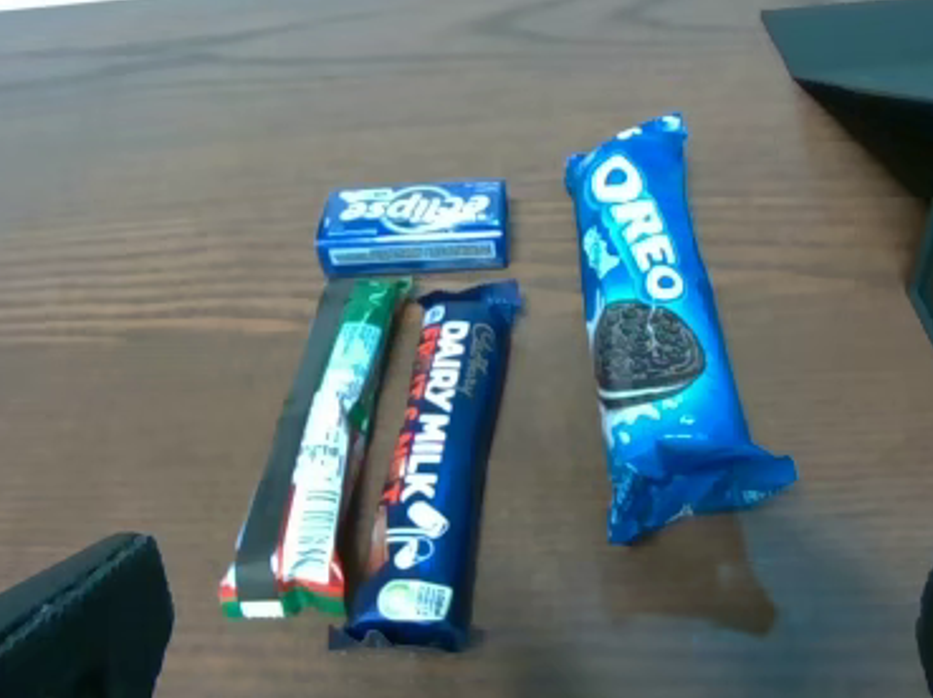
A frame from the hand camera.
Q: Suppose the Oreo packet at x=691, y=466 is dragged straight away from the dark blue wrapper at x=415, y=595. Which way does it move in the camera's view, left or right?
A: right
Q: To reach the dark blue wrapper starting at the Oreo packet at x=691, y=466, which would be the wrong way to move in the image, left or right?
A: right
Q: Turn the image a quarter turn counterclockwise. Which of the dark blue wrapper or the Oreo packet at x=691, y=466 would then be further left?
A: the Oreo packet
Q: With y measured upward from the image's bottom edge, which of the dark blue wrapper or the Oreo packet at x=691, y=466 comes first when sorting by y descending?
A: the Oreo packet
